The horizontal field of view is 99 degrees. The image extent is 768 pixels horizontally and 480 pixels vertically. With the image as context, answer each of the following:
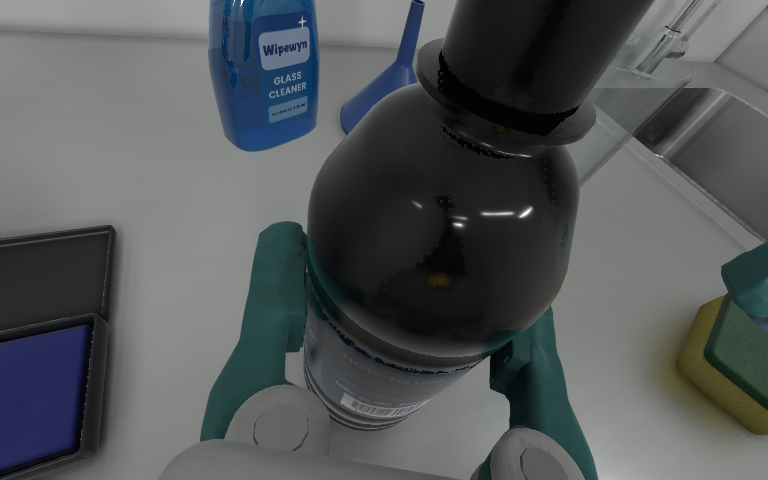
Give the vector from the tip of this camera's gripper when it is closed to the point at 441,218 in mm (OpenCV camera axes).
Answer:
(2, -15, -69)

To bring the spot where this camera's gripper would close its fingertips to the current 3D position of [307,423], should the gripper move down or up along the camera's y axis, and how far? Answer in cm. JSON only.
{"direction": "down", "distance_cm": 2.2}

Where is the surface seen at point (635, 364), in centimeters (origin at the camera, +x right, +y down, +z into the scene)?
(19.4, 9.6, 25.3)

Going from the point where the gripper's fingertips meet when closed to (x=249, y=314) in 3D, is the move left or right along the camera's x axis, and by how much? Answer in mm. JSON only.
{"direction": "left", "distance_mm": 40}

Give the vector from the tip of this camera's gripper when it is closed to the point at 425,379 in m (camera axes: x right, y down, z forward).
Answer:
(0.004, 0.024, -0.037)

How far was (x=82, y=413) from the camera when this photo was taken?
162 millimetres

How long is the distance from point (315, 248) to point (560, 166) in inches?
1.98

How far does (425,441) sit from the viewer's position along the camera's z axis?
0.633 ft

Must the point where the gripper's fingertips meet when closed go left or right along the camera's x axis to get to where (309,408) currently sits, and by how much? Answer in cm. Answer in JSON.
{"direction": "left", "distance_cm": 2.1}

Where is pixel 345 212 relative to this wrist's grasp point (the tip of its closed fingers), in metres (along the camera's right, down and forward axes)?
(-0.015, -0.017, -0.059)

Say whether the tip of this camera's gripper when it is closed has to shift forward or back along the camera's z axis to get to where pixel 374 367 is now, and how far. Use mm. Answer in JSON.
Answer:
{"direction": "back", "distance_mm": 38}

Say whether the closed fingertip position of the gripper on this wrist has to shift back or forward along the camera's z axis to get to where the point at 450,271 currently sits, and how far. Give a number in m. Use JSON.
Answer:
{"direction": "back", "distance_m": 0.066}

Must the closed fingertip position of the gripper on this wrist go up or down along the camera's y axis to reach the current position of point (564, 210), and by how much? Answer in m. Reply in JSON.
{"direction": "up", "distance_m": 0.017}

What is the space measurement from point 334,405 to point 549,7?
5.37 inches

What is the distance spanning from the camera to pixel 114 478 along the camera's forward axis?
6.20 inches

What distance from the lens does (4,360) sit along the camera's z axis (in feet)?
0.543

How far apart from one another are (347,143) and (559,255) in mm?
48

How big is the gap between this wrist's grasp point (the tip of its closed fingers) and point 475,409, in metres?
0.140

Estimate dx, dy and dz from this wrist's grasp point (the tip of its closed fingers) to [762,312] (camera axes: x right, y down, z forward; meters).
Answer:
(0.144, 0.017, 0.009)

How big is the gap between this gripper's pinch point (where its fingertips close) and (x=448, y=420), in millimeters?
132
